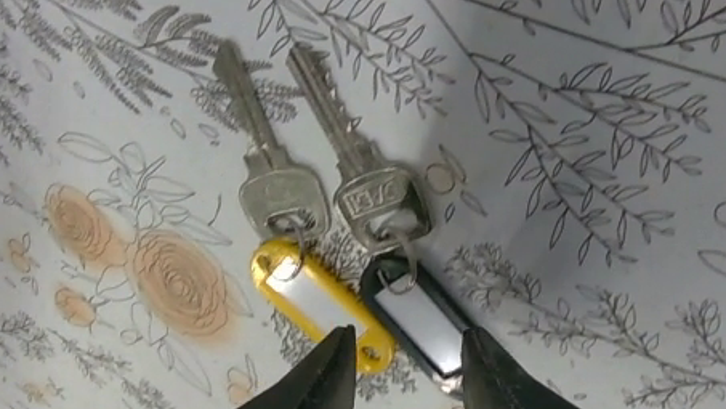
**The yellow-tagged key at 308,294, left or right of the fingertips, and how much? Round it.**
3 cm to the left

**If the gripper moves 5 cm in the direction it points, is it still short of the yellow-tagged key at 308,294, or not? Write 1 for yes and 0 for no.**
0

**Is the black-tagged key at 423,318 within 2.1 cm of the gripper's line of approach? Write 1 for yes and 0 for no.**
1

